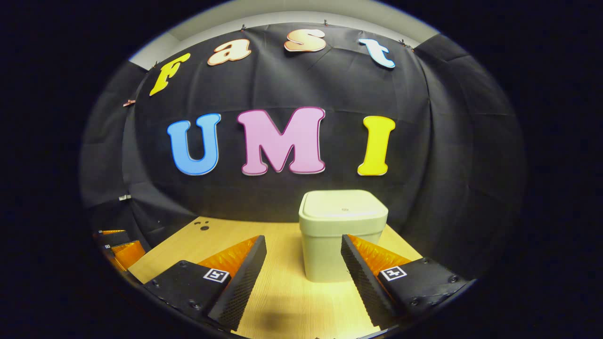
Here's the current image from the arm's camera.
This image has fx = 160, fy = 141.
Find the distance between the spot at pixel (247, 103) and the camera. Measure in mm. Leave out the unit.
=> 523
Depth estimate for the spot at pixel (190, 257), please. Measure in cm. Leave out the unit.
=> 42
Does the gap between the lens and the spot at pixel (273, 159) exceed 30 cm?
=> yes
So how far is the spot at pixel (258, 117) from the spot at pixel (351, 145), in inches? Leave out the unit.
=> 16
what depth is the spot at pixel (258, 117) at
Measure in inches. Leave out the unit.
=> 21
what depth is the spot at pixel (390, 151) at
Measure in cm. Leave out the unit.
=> 61
